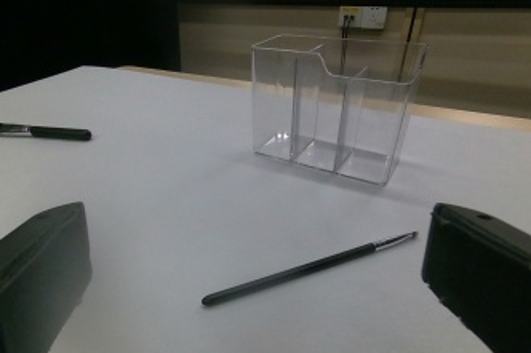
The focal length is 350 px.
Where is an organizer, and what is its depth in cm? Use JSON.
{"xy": [335, 91], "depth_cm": 26.5}
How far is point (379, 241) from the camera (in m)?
0.22
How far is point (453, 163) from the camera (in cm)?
30.8
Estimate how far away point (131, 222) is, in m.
0.26
